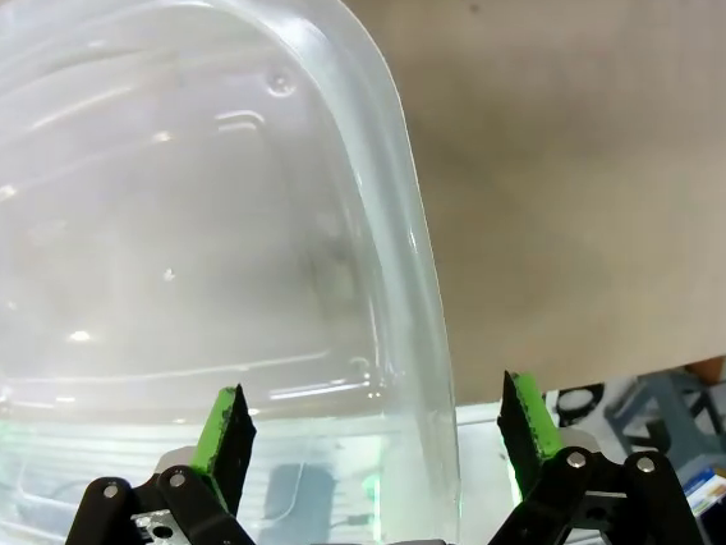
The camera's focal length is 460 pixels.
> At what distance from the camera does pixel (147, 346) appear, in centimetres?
About 21.0 cm.
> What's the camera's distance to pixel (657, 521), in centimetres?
7.0 cm, roughly.
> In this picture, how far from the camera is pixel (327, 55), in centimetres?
About 13.8 cm.
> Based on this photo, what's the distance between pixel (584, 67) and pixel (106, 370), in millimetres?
Around 262 mm, point to point.
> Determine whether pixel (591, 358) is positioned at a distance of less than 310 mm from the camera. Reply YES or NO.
YES
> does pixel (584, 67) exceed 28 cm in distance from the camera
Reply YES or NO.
NO
